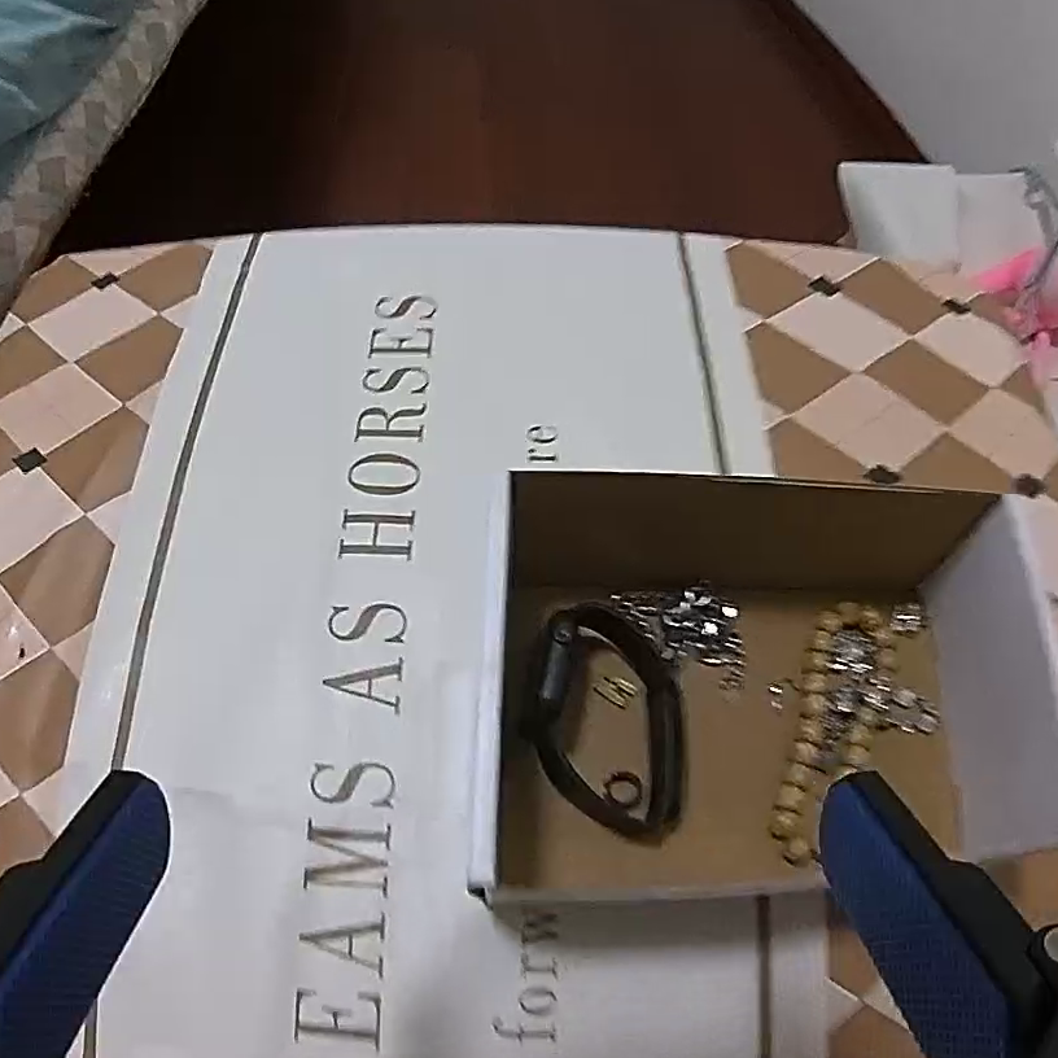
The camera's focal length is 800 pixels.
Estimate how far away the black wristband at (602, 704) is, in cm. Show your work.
True size ≈ 7.3 cm
Opposite edges: (602, 604), (602, 825)
Apparent size = 825 - 604 = 221 px
Distance from the camera = focal length * true size / apparent size = 800 * 7.3 / 221 = 26.4 cm
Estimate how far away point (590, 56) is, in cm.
135.3
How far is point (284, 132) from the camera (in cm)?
121.6
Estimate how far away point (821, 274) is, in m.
0.383
